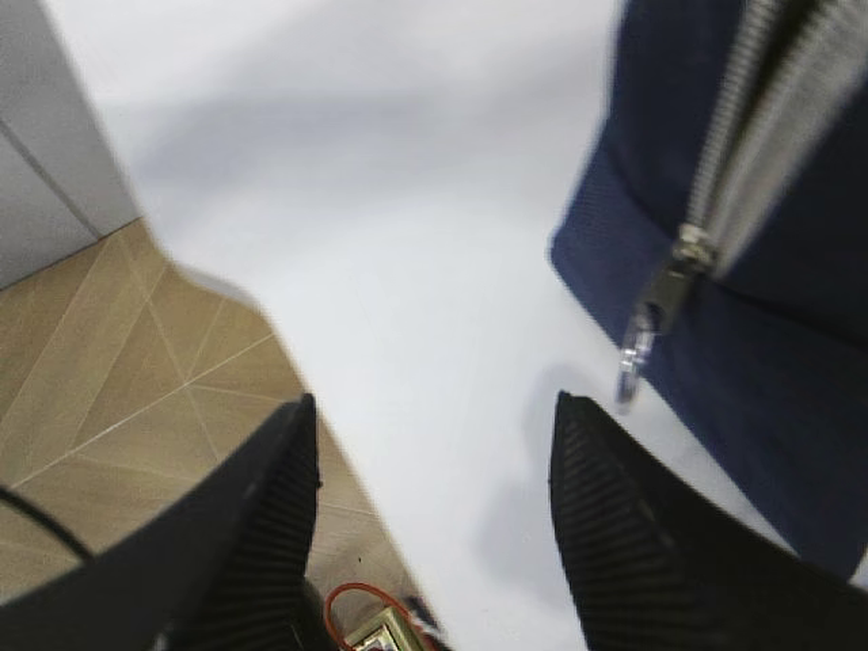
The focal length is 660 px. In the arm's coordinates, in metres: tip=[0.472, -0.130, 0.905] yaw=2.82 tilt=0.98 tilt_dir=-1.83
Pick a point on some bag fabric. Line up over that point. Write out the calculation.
Bag fabric: at (761, 362)
Where the gripper would land: (457, 556)
Offset right in the image ≈ 0.078 m
Offset up in the image ≈ 0.029 m
Image right, in the arm's axes = (cos(yaw), sin(yaw)) = (cos(2.82), sin(2.82)) = (-0.949, 0.316)
Image up, in the arm's axes = (-sin(yaw), cos(yaw)) = (-0.316, -0.949)
Move = offset right · image right + offset up · image up = 0.078 · (-0.949, 0.316) + 0.029 · (-0.316, -0.949) = (-0.083, -0.003) m
Target = tip + move = (0.472, -0.130) + (-0.083, -0.003) = (0.389, -0.133) m
Length of the move = √((-0.083)² + (-0.003)²) = 0.083 m
Already lined up (within 0.02 m)? 0.083 ≥ 0.02, so no
